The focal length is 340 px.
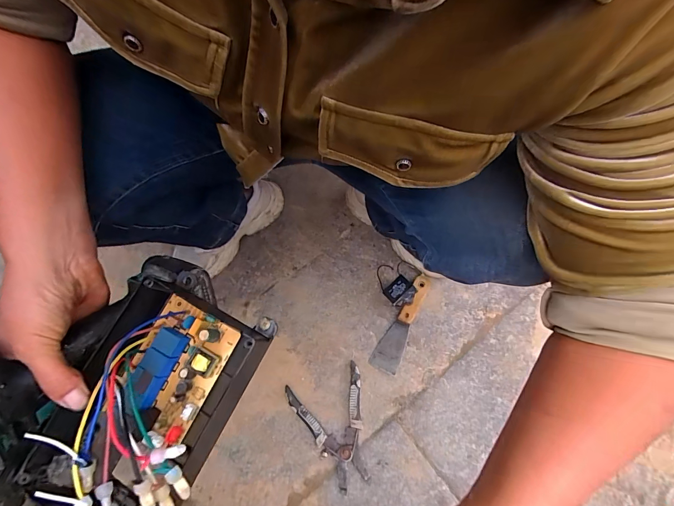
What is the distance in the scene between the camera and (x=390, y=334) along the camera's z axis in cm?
58.5

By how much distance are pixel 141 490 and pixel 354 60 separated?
260mm

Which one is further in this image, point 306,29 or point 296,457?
point 296,457

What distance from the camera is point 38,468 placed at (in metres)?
0.241

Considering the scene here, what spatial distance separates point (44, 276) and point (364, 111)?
9.43 inches

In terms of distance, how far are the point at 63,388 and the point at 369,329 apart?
0.439 metres

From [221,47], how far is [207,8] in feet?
0.065

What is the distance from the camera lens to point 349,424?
1.722ft

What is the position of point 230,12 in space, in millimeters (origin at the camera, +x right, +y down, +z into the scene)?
(-58, -131, 187)

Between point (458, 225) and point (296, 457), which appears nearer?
point (458, 225)

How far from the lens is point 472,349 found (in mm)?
571

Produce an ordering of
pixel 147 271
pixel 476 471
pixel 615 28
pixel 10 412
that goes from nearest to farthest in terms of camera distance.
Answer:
1. pixel 615 28
2. pixel 10 412
3. pixel 147 271
4. pixel 476 471

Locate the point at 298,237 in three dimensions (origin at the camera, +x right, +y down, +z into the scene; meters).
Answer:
(-0.078, -0.030, 0.685)

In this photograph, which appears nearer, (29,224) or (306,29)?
(306,29)

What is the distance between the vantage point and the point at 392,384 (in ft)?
1.814

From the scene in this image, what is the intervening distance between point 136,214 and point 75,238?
0.122 meters

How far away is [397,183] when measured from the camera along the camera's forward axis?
245mm

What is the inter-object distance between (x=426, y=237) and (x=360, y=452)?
36.7 cm

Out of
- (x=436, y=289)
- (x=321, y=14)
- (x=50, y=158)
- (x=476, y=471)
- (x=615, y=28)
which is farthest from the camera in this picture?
(x=436, y=289)

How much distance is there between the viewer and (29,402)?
237mm

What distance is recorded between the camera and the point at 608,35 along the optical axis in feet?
0.439

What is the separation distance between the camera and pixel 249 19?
0.621ft

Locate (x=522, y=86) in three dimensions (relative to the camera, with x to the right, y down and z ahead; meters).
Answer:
(0.087, -0.078, 0.160)
